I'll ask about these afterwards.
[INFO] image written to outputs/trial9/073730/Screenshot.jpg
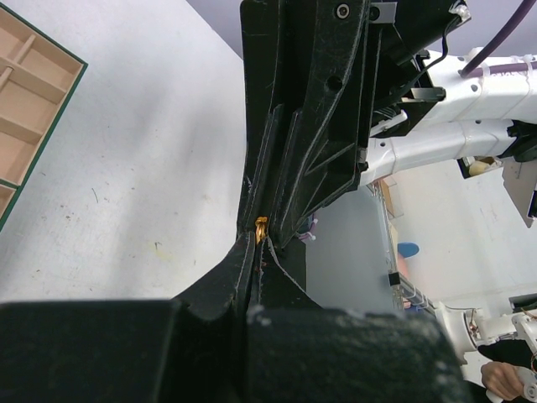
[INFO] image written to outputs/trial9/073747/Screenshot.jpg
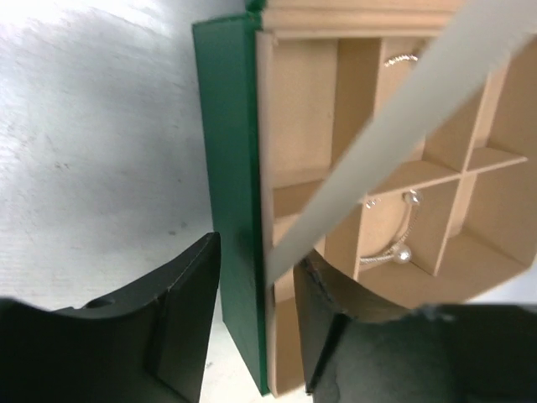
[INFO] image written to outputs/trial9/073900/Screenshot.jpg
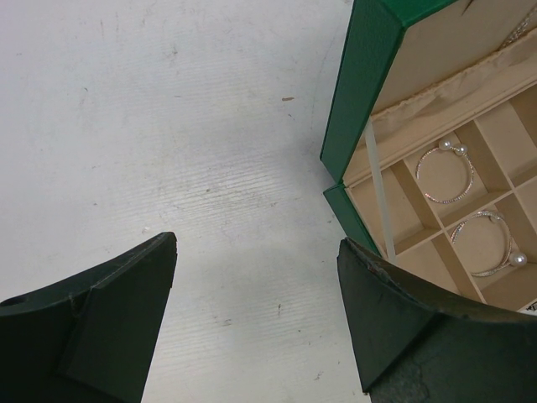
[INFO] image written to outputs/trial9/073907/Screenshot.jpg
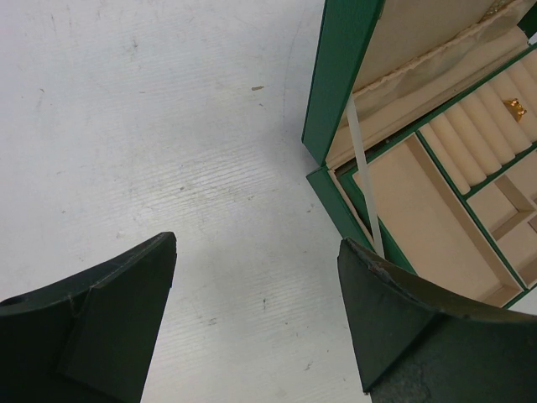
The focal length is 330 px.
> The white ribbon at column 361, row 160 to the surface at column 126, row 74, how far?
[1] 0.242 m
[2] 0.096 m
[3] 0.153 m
[1] 0.242 m
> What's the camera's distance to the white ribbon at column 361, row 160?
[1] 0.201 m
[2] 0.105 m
[1] 0.201 m
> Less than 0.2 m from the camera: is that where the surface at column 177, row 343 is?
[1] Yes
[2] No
[2] No
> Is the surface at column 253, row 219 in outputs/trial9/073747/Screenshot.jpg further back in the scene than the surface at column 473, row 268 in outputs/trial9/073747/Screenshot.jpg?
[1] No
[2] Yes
[1] No
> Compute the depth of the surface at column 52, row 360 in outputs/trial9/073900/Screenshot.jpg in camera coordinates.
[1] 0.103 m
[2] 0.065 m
[2] 0.065 m
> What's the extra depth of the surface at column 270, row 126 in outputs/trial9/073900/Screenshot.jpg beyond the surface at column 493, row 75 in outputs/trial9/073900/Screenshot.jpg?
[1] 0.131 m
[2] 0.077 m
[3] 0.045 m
[2] 0.077 m
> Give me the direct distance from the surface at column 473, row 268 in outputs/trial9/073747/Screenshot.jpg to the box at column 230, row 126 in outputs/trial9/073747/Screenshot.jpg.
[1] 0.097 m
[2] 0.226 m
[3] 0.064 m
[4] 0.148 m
[2] 0.226 m
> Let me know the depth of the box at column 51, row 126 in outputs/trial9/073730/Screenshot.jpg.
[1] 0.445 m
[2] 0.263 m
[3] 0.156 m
[2] 0.263 m
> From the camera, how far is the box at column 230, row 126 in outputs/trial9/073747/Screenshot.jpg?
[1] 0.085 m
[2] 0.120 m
[2] 0.120 m
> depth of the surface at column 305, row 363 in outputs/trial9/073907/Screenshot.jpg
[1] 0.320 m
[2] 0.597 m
[1] 0.320 m
